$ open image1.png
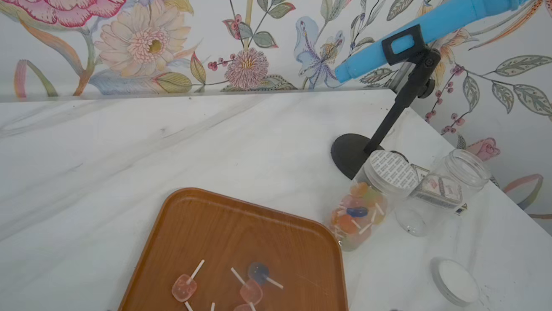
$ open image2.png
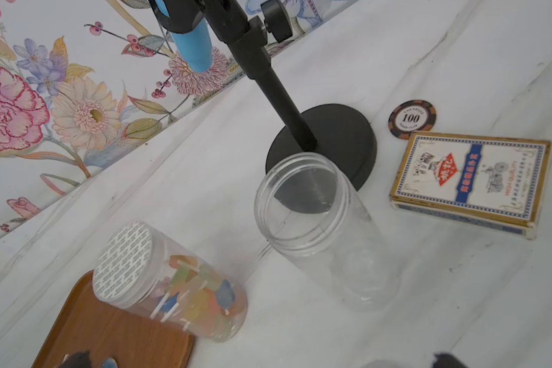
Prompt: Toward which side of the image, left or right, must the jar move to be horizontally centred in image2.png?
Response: Right.

